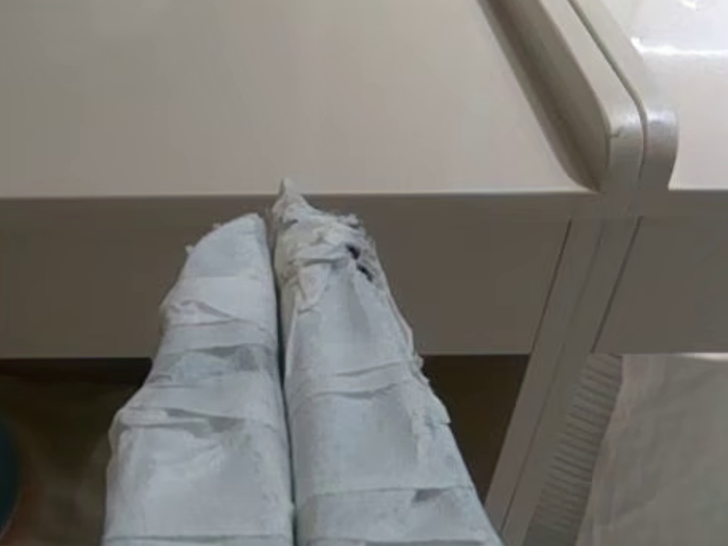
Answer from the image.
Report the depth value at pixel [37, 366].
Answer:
84.6 centimetres
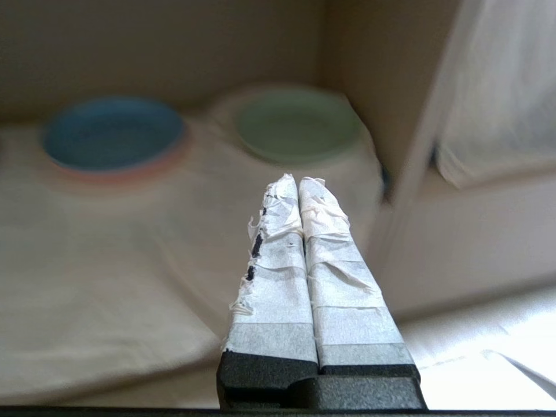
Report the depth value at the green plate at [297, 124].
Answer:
59.7 centimetres
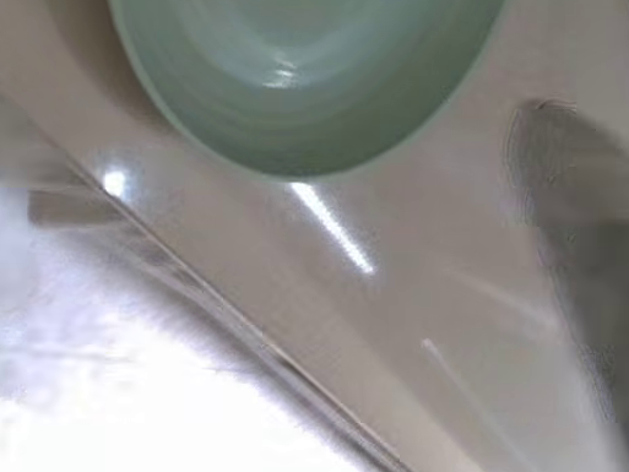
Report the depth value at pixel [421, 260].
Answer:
41.4 centimetres
